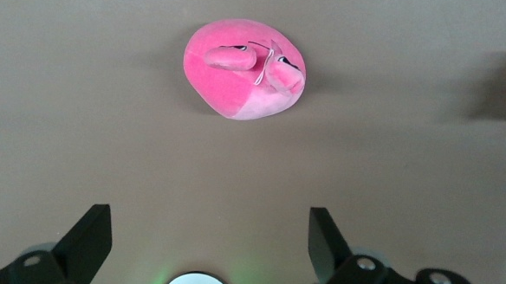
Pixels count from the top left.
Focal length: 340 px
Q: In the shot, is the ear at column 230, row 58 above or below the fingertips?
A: Above.
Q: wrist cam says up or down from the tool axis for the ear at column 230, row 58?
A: Up.
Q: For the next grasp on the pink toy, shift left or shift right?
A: Right.
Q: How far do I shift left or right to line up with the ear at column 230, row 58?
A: Right: 0.8 centimeters.
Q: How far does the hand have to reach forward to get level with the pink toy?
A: Around 23.9 centimeters.
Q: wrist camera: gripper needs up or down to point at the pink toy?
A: Up.
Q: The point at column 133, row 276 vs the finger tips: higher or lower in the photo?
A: Lower.
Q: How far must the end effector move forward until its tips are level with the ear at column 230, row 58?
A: Around 23.6 centimeters.
